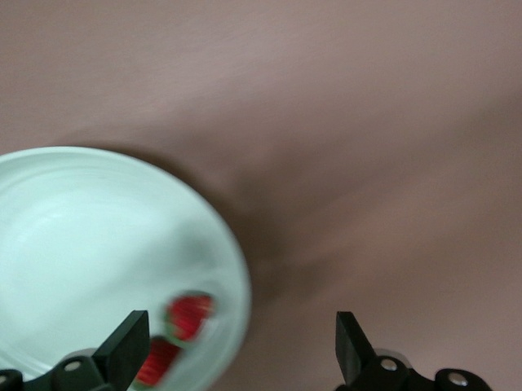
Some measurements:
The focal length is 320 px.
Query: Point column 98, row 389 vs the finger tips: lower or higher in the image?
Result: Point column 98, row 389 is lower in the image.
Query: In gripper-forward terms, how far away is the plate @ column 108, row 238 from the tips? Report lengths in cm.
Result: 4.4 cm from the fingertips.
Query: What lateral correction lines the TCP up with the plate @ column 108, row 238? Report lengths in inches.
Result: About 3.6 in left.
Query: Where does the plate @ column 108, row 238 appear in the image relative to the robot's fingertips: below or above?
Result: The plate @ column 108, row 238 appears above the robot's fingertips in the image.
